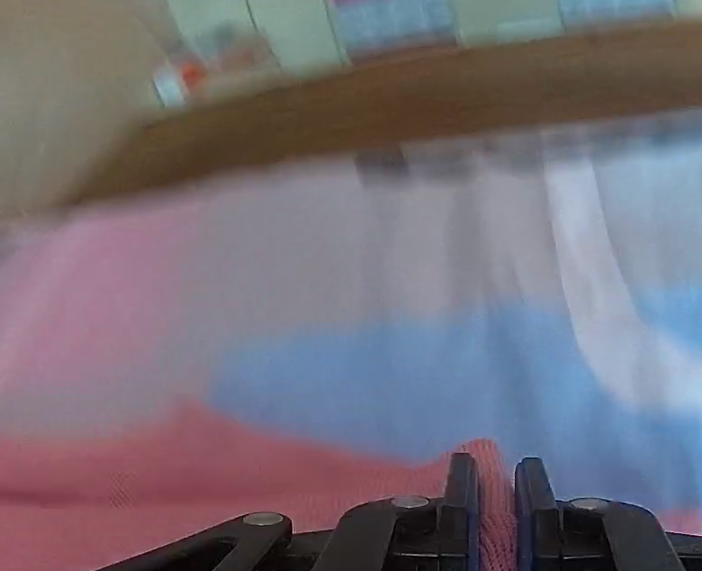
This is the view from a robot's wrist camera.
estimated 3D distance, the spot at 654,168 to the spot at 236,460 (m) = 0.23
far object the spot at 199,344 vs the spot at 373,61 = spot at 373,61
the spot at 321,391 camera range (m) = 0.25
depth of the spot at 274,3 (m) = 2.27
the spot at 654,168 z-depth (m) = 0.30
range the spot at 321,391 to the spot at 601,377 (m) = 0.10
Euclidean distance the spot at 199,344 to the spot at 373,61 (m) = 1.65
